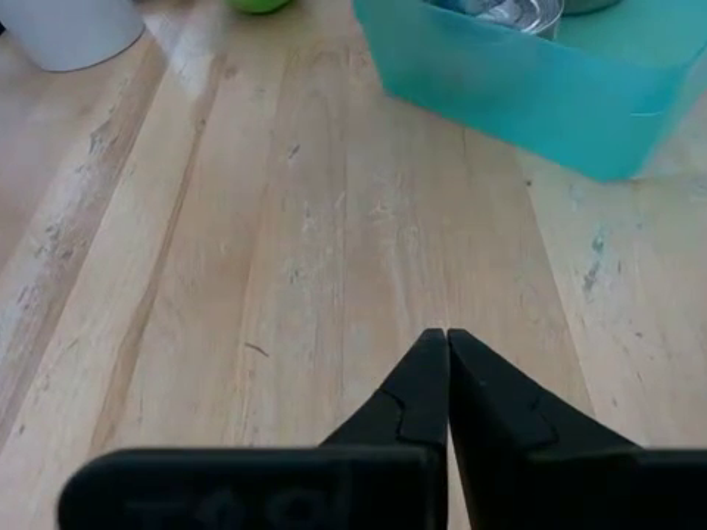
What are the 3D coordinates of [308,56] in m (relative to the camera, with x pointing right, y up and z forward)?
(-0.032, 0.150, 0.349)

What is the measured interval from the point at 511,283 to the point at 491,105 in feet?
0.332

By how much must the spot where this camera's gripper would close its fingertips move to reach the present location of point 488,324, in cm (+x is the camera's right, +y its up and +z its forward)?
(3.5, -0.6, 8.7)

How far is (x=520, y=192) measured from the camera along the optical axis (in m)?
0.234

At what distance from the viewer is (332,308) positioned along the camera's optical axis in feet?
0.707

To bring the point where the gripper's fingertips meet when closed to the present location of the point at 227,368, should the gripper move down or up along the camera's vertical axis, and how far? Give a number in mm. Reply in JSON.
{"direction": "down", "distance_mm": 25}

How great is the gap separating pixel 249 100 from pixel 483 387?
0.981 ft

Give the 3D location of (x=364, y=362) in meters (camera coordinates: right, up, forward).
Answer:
(0.005, -0.040, 0.196)

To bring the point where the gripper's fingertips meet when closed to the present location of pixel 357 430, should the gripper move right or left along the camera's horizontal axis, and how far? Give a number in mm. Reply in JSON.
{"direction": "left", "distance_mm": 20}

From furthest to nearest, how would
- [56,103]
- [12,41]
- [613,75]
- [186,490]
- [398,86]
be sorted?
1. [12,41]
2. [56,103]
3. [398,86]
4. [613,75]
5. [186,490]

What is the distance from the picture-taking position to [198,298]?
0.768 ft

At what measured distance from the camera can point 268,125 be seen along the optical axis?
0.306m

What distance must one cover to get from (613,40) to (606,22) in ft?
0.074

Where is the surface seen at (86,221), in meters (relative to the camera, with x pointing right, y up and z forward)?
(-0.150, 0.024, 0.283)

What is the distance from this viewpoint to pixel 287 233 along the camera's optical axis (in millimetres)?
248

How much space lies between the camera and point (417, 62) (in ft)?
0.866

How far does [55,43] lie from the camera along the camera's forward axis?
1.253ft

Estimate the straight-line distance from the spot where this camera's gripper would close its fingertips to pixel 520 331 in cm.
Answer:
9.5

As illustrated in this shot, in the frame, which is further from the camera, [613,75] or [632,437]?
[613,75]

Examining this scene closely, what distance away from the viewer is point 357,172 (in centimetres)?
26.5

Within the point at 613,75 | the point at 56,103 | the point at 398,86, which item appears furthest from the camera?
the point at 56,103

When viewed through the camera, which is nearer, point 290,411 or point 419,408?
point 419,408

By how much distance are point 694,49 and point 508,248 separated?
196 millimetres

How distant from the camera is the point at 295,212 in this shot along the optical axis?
0.256m

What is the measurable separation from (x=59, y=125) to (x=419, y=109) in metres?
0.252
